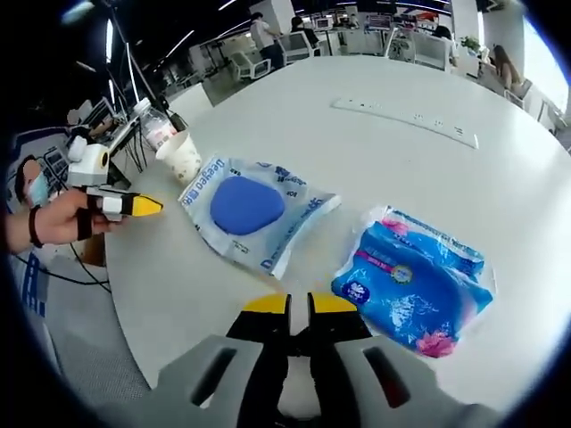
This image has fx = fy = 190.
Which one is farther, camera-wise: the surface at (364, 84) or the surface at (427, 307)? Answer in JSON. Answer: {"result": "surface at (364, 84)"}
If you measured from the camera, how much farther would the surface at (339, 52) be than the surface at (269, 177), in inches? Answer in JSON. Answer: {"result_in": 111.2}
need distance the surface at (390, 100) to the surface at (303, 127)
Give it in inches. Answer in JSON. Answer: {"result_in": 8.1}
If I'm looking through this camera, how far away is the surface at (390, 100), in inches? Answer in JSON. Answer: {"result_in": 12.3}
distance from camera to the surface at (161, 196), in inches? Answer in JSON. Answer: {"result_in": 12.3}
Estimate the camera's range to the surface at (303, 127). Give it in inches. Answer in JSON. Answer: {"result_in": 12.2}
